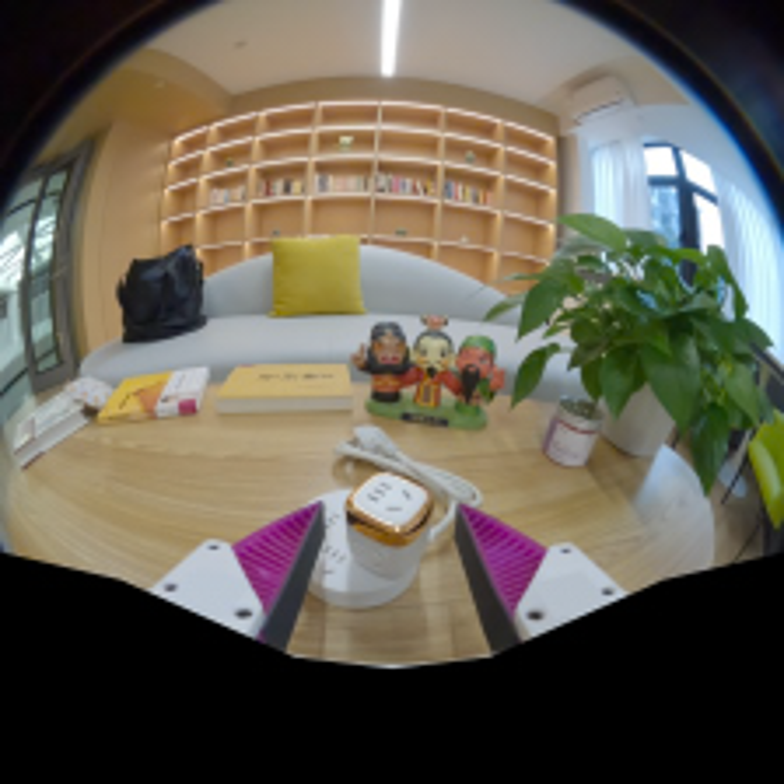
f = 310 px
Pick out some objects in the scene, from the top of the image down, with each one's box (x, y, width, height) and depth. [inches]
wooden bookshelf: [161, 98, 395, 192]; 91.9 in
yellow pillow: [270, 234, 94, 81]; 46.4 in
black bag: [116, 245, 90, 98]; 31.7 in
light gray sofa: [80, 245, 501, 154]; 51.6 in
colorful figurine: [406, 315, 49, 95]; 15.5 in
colorful figurine: [350, 322, 63, 80]; 16.0 in
colorful figurine: [452, 336, 52, 74]; 15.4 in
yellow book: [217, 364, 137, 49]; 16.8 in
yellow book: [98, 368, 112, 56]; 15.6 in
white can: [542, 396, 60, 70]; 12.4 in
white power strip: [308, 490, 112, 119]; 6.8 in

